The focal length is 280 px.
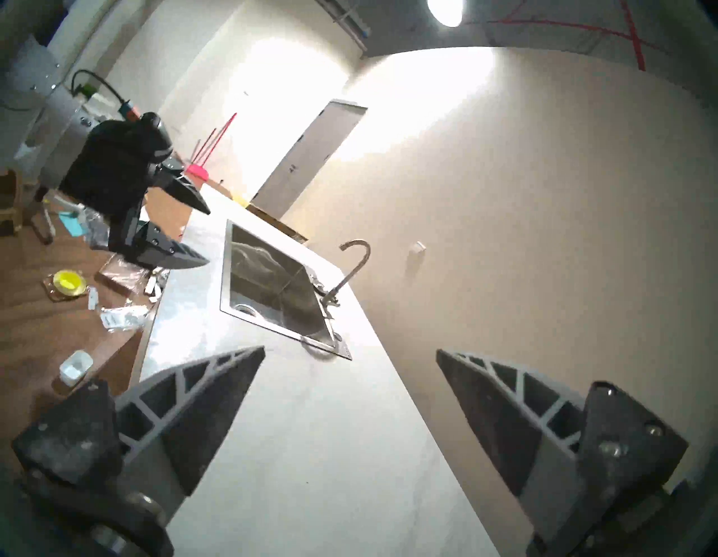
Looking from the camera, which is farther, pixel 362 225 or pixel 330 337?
pixel 362 225

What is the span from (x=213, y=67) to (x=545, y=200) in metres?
4.132

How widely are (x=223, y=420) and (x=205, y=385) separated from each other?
0.64 inches

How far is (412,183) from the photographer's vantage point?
1.812 metres

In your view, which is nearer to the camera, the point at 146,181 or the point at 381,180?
the point at 146,181

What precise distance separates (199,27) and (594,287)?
4672 millimetres

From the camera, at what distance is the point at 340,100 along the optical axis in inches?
136.49

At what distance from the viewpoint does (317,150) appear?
3268 mm

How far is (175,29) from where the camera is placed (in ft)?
8.556

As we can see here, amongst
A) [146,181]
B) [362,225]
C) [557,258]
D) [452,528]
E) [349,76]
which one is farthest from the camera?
[349,76]

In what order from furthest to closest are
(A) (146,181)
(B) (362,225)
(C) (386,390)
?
(B) (362,225), (C) (386,390), (A) (146,181)

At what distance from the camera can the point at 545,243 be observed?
109.3cm

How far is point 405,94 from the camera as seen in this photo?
7.872 feet

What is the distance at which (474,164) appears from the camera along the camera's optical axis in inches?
60.11

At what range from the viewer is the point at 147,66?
8.845 ft

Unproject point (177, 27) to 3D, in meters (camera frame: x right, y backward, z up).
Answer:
(-2.227, -2.611, 3.109)

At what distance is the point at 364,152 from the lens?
2.431 m

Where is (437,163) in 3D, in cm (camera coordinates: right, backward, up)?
(54.0, -173.4, 73.2)

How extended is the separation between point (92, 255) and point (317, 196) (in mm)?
1893

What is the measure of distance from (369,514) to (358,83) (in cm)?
414.5

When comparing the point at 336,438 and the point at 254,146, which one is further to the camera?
the point at 254,146

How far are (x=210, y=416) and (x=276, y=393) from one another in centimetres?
51.1

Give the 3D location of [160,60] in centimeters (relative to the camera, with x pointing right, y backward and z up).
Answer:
(-244.2, -274.0, 271.3)
